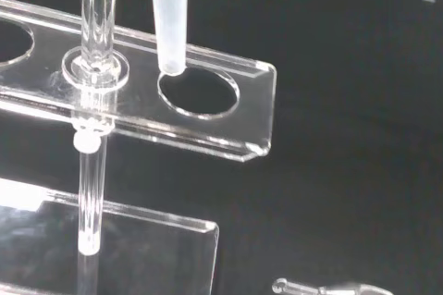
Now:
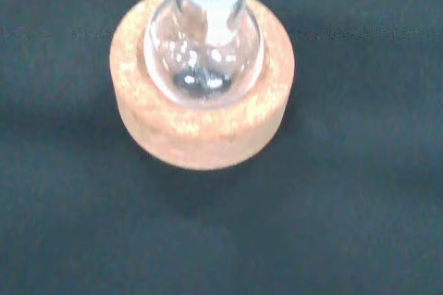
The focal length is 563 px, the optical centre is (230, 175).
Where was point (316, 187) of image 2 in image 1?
out of view
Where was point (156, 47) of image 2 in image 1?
out of view
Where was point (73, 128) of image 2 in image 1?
out of view
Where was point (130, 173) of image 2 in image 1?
out of view
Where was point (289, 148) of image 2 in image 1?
out of view
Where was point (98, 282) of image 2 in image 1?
out of view
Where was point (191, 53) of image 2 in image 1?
out of view
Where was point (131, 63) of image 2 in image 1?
out of view
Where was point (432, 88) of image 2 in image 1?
out of view
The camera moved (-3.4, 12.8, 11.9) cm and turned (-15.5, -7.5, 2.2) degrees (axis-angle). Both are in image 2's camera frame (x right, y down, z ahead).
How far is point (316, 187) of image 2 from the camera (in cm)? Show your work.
In image 1: out of view, so can't triangulate
Depth by eye ≈ 25.2 cm
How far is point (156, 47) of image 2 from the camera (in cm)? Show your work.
In image 1: out of view, so can't triangulate
Depth by eye ≈ 22.7 cm
